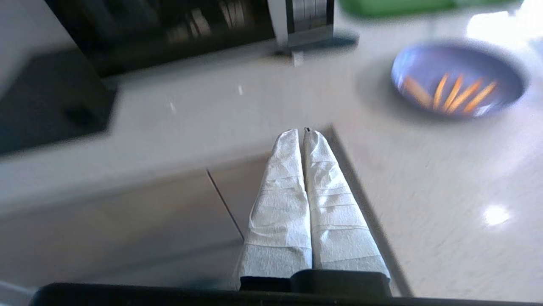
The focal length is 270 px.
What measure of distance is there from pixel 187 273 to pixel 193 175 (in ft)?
1.455

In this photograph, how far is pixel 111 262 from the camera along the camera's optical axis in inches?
24.53

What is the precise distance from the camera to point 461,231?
310 millimetres

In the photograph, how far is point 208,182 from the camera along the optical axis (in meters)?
0.470

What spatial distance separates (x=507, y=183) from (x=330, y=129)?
0.240 m

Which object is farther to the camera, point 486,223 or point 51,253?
point 51,253

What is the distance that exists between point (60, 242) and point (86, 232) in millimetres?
63

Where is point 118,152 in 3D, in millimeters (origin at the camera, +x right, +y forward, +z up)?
(-265, 468, 2)

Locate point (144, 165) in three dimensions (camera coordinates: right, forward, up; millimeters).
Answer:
(-207, 441, -18)

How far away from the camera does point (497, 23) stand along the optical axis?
56.0 centimetres

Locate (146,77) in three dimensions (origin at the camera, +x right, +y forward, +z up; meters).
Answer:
(-0.256, 0.553, 0.154)

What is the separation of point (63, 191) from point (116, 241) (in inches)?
6.80

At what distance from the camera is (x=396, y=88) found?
0.474 metres

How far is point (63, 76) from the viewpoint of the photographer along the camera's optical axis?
0.656 m

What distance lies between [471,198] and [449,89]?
8.37 inches

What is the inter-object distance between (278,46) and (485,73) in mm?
376

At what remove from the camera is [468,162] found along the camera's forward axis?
14.33 inches

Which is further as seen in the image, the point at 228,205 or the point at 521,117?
the point at 228,205

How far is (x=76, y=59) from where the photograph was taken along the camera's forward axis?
0.694 meters

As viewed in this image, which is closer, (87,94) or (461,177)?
(461,177)

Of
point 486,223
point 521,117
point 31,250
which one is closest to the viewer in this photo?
point 486,223

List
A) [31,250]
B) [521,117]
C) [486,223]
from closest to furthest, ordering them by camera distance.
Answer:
[486,223] < [521,117] < [31,250]

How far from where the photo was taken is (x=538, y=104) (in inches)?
16.11
